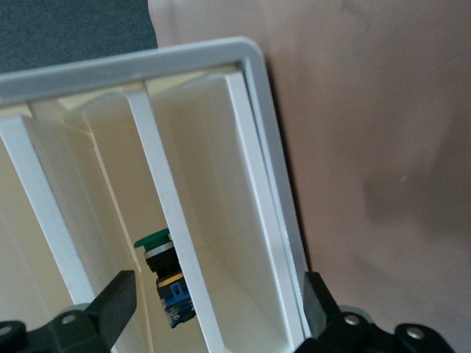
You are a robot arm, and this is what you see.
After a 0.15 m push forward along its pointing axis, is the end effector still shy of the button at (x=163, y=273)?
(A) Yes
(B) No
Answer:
B
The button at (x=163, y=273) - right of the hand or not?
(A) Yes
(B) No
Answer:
B
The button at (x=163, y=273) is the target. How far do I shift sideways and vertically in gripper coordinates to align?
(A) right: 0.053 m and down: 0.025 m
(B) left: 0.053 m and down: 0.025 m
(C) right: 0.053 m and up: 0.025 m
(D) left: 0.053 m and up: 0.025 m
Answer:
B
